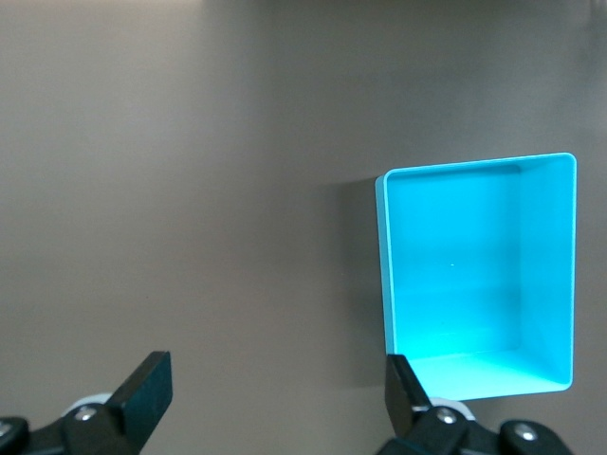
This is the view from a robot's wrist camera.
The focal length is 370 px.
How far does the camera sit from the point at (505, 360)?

55.8 cm

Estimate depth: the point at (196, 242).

55.5 cm

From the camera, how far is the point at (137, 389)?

12.1 cm

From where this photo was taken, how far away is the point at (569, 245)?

47.0 cm

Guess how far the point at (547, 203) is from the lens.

50.2 cm

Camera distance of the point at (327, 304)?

57.2 cm

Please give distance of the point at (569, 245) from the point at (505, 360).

20.3 cm

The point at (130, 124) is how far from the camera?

52.9 cm

